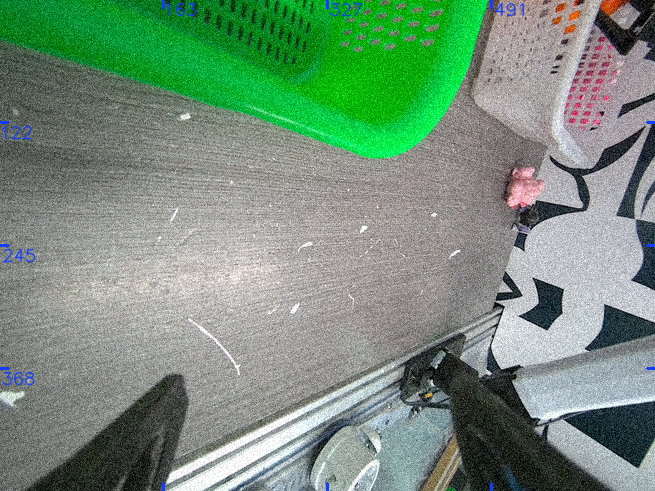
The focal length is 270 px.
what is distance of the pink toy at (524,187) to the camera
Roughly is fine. ~47 cm
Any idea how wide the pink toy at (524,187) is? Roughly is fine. ~6 cm
